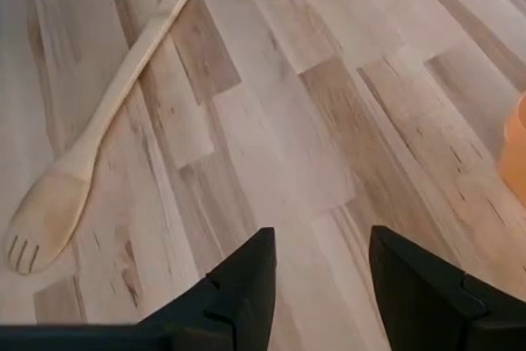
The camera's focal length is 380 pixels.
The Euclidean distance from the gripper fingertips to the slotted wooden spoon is 0.293 m.
